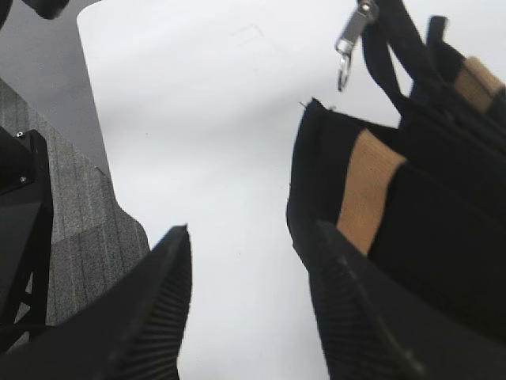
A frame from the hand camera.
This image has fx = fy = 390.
Compared with the fingertips, the bag @ x=443, y=253 sits off to the side by 10.2 cm right.
The forward distance from the fingertips along the approach axis to the bag @ x=443, y=253 is 6.7 cm.
